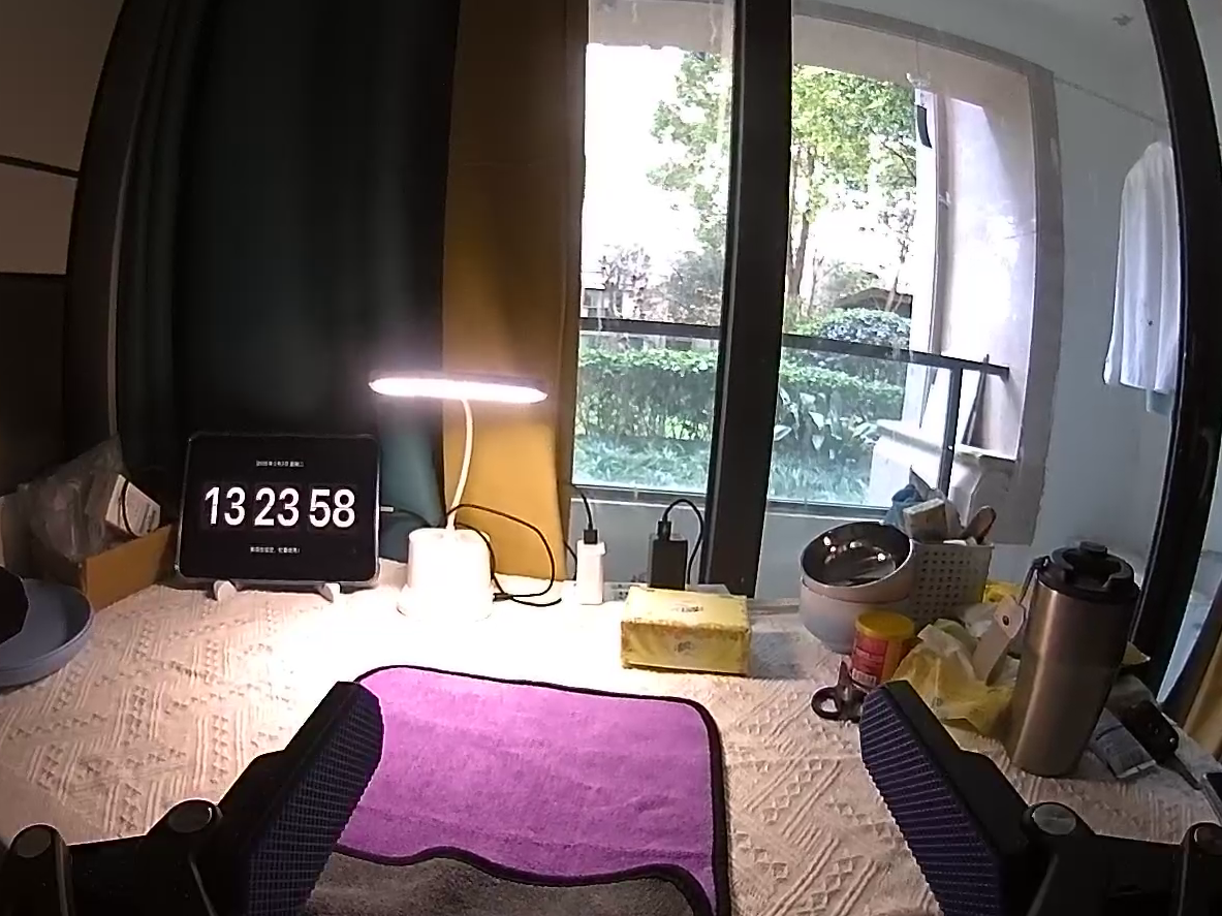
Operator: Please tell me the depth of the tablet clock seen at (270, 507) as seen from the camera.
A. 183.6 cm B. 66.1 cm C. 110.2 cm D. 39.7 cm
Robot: B. 66.1 cm
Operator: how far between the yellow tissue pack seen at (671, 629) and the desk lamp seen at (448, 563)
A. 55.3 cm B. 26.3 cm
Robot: B. 26.3 cm
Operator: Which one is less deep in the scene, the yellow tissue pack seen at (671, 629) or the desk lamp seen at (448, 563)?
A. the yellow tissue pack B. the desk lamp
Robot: A. the yellow tissue pack
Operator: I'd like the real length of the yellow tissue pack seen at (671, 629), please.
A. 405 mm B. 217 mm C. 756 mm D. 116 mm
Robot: D. 116 mm
